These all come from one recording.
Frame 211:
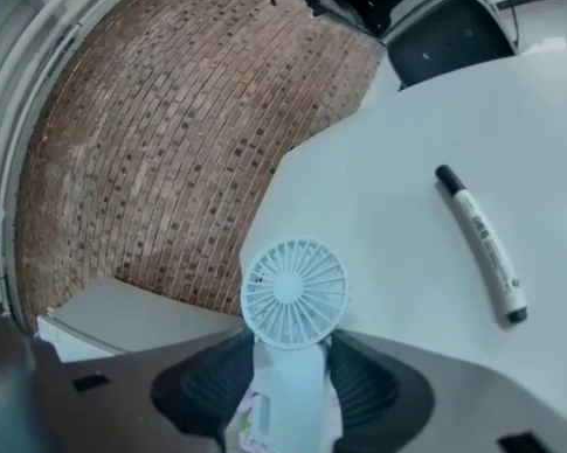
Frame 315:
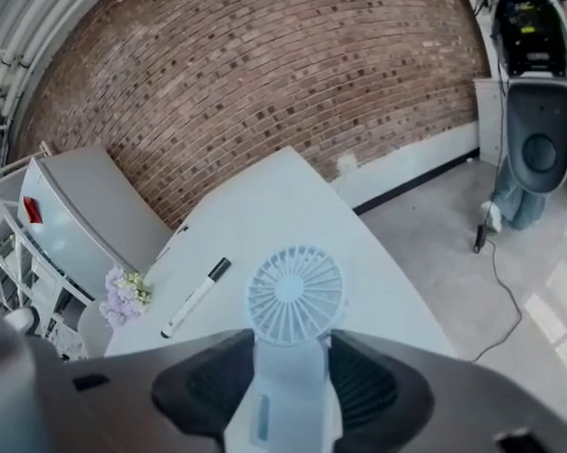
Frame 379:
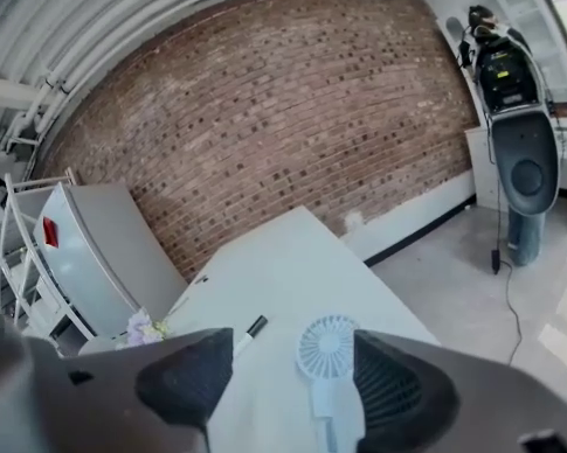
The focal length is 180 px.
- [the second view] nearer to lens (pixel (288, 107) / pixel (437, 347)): Pixel (437, 347)
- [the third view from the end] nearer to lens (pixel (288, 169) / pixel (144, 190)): Pixel (288, 169)
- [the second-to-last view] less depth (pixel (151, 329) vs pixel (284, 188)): Pixel (151, 329)
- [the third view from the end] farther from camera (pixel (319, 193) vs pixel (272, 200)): Pixel (272, 200)
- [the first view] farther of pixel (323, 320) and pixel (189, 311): Pixel (189, 311)
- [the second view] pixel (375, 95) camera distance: 97.9 centimeters
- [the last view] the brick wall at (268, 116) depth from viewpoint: 110.9 centimeters
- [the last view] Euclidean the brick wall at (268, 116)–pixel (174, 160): 71.6 centimeters
